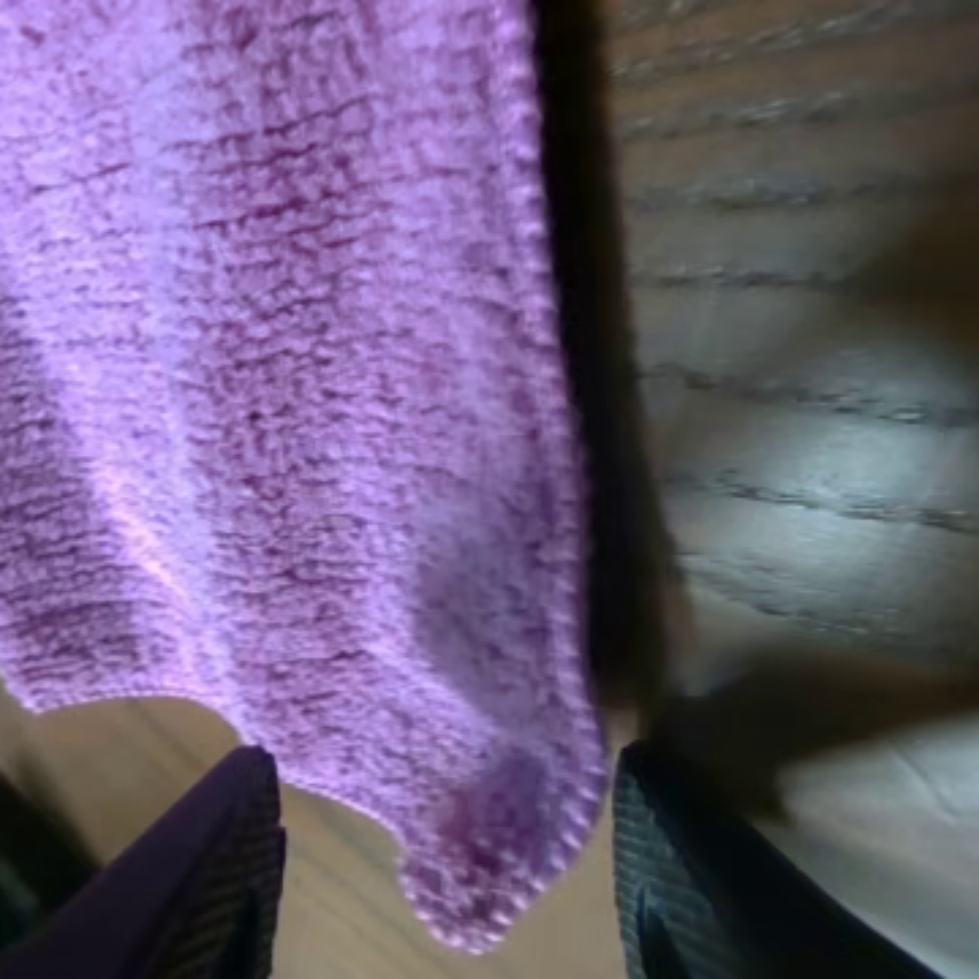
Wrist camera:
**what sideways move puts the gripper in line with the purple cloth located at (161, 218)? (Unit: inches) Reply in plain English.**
The sideways correction needed to align the end effector with the purple cloth is 1.2 inches to the left.

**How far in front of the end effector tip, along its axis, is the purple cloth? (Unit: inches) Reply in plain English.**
In the pointing direction, the distance still to close between the jaws and the purple cloth is 1.0 inches.

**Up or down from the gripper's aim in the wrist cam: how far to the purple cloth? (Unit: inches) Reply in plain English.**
Looking through the wrist camera, the vertical separation between the gripper's forward line and the purple cloth is 2.3 inches up.

